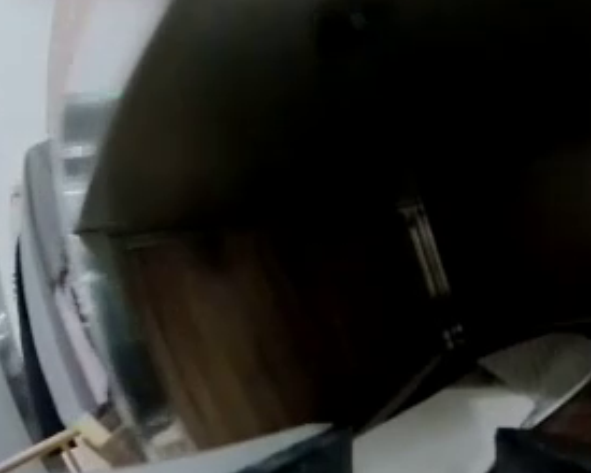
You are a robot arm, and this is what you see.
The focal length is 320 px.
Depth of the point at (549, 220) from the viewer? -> Roughly 327 mm
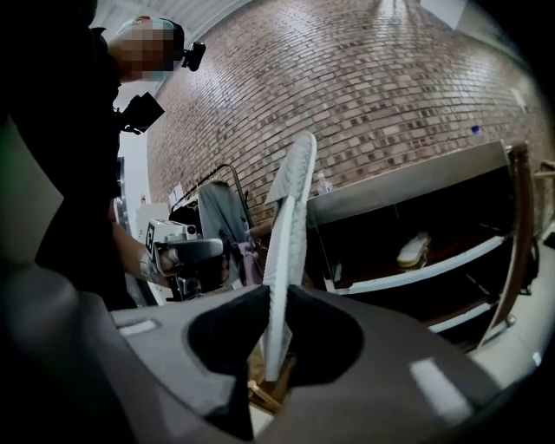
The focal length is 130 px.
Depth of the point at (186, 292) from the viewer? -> Roughly 183 mm
